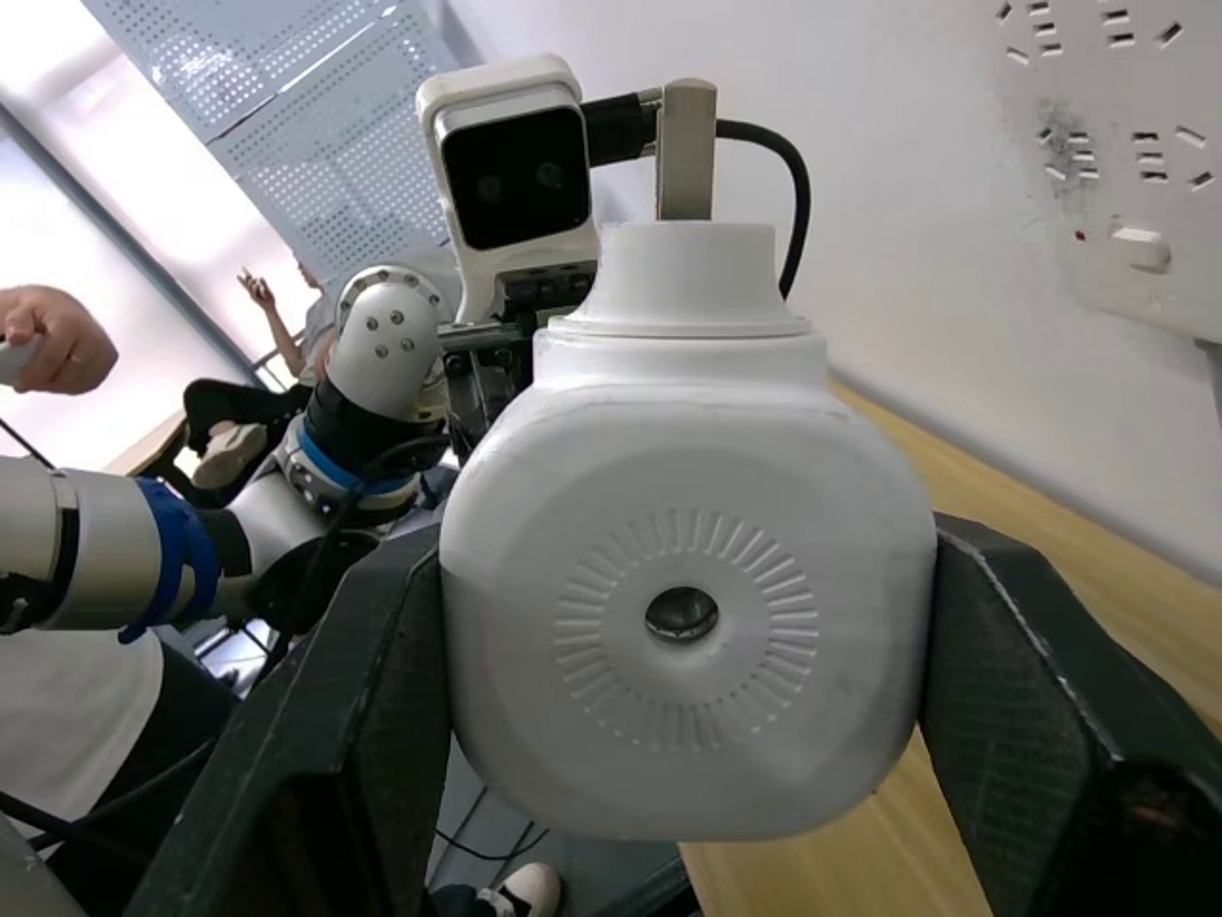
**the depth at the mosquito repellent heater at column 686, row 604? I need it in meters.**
0.086 metres

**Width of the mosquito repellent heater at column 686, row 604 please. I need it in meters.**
0.055 metres

